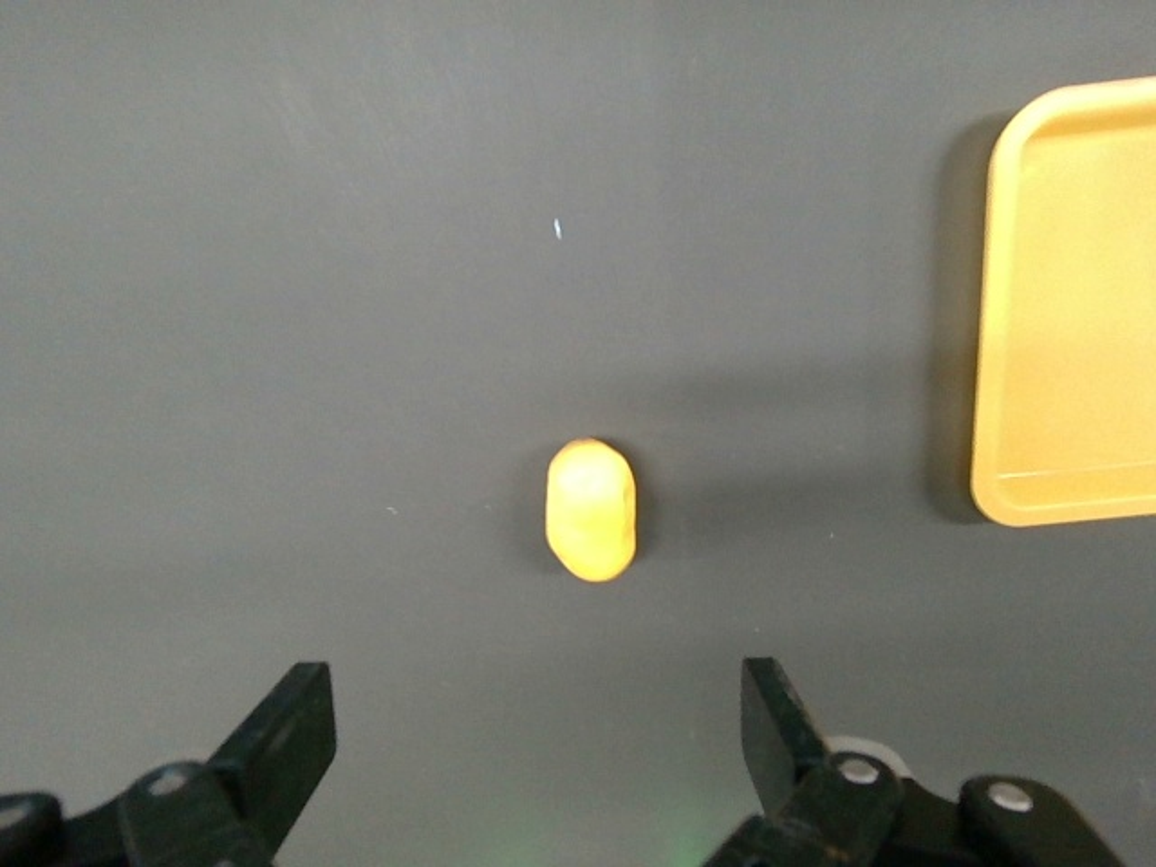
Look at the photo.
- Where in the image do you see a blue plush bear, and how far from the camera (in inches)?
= not visible
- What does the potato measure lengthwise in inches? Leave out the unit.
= 3.6
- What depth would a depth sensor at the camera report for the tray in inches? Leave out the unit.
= 17.2
